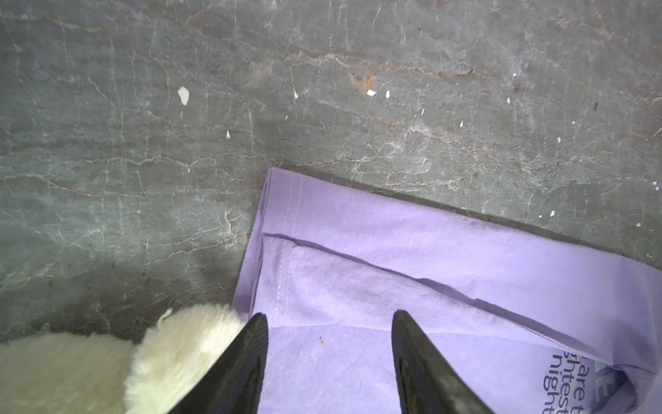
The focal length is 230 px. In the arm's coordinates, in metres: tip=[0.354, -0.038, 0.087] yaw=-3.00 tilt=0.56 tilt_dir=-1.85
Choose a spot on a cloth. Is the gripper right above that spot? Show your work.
Cloth: pixel (539, 314)
Spot straight below the gripper: (305, 283)
Gap right in the picture ≈ 0.225 m
Gap up in the picture ≈ -0.049 m
Picture right, in the arm's axes = (cos(yaw), sin(yaw)) = (cos(-3.00), sin(-3.00)) = (-0.990, -0.141)
Picture up, in the arm's axes = (-sin(yaw), cos(yaw)) = (0.141, -0.990)
Move = gap right × picture right + gap up × picture up = 0.225 × (-0.990, -0.141) + (-0.049) × (0.141, -0.990) = (-0.230, 0.017) m
New position = tip + move = (0.354, -0.038) + (-0.230, 0.017) = (0.124, -0.021) m
Distance to move = √((-0.230)² + 0.017²) = 0.231 m
Lined up (within 0.02 m)? 0.231 ≥ 0.02, so no
